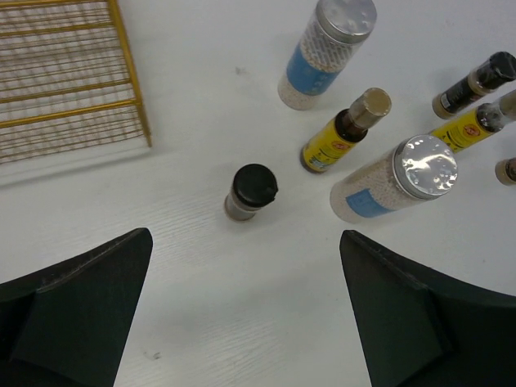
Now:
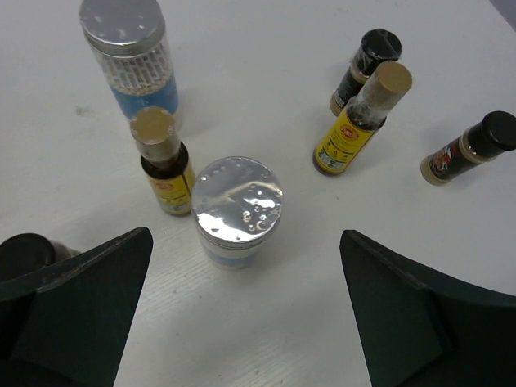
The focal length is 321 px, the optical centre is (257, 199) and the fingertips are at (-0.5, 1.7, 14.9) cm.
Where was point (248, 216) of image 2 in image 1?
[436, 178]
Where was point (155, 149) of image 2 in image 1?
[371, 119]
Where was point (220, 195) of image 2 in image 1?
[420, 160]
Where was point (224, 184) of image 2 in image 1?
[423, 153]
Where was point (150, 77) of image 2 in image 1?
[339, 60]
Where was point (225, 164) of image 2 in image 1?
[422, 139]
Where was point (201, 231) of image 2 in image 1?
[402, 183]
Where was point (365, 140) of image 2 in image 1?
[481, 139]
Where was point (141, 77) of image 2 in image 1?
[334, 59]
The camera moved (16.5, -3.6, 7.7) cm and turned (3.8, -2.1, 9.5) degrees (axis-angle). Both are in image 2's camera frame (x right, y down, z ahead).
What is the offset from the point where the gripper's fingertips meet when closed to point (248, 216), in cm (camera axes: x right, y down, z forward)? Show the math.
Same point in image 1: (436, 178)
Lens distortion: small
With the camera's turn undone = (436, 178) rotated by (-3.8, 2.1, -9.5) degrees = (446, 168)
Parallax in x = 446 − 248 = 198 px
Pixels from centre = 446 − 257 = 189 px
Depth = (focal length × move right − pixels from centre × move ahead) ÷ parallax = (321 × 16.5 − 189 × 7.7) ÷ 198 = (5296.5 − 1455.3) ÷ 198 = 3841.2 ÷ 198 = 19.4 cm
Right of the camera = (x − centre x) × depth ÷ focal length = (248 − 257) × 19.4 ÷ 321 = -0.5 cm
Down from the camera = (y − centre y) × depth ÷ focal length = (216 − 199) × 19.4 ÷ 321 = 1.0 cm
From the fingertips = (right, down, depth) − fingertips = (-0.5, 1.0, 19.4) − (-0.5, 1.7, 14.9) = (0.0, -0.7, 4.5) cm
Would closing now pinch that exact spot? no
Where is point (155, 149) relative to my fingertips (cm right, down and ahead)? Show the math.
Same point in image 1: (371, 119)
Lens distortion: small
With the camera's turn undone = (371, 119) rotated by (-3.8, 2.1, -9.5) degrees = (369, 122)
Parallax in x = 369 − 155 = 214 px
Pixels from centre = 369 − 257 = 112 px
Depth = (focal length × move right − pixels from centre × move ahead) ÷ parallax = (321 × 16.5 − 112 × 7.7) ÷ 214 = (5296.5 − 862.4) ÷ 214 = 4434.1 ÷ 214 = 20.7 cm
Right of the camera = (x − centre x) × depth ÷ focal length = (155 − 257) × 20.7 ÷ 321 = -6.6 cm
Down from the camera = (y − centre y) × depth ÷ focal length = (149 − 199) × 20.7 ÷ 321 = -3.2 cm
From the fingertips = (right, down, depth) − fingertips = (-6.6, -3.2, 20.7) − (-0.5, 1.7, 14.9) = (-6.1, -4.9, 5.8) cm
Would closing now pinch that exact spot? no
